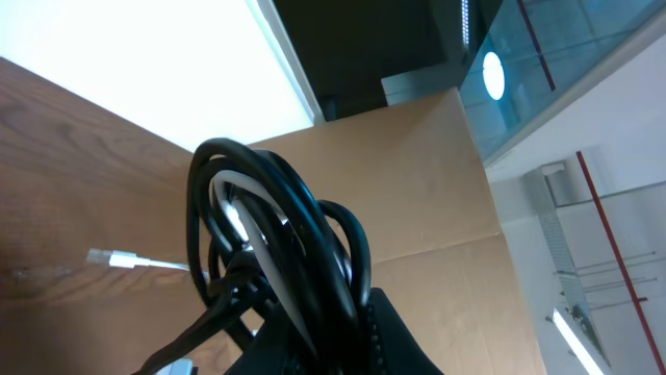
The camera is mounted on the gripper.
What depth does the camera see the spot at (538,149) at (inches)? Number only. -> 89.8
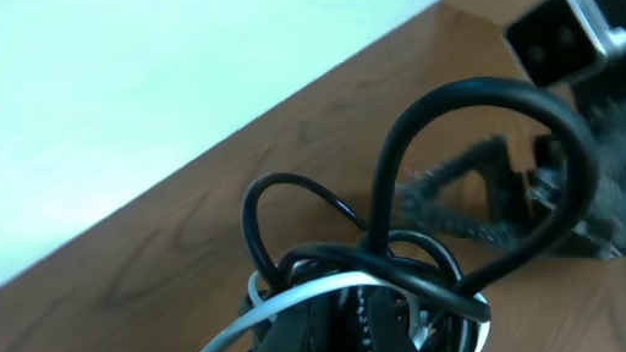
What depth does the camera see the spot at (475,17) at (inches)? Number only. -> 34.2
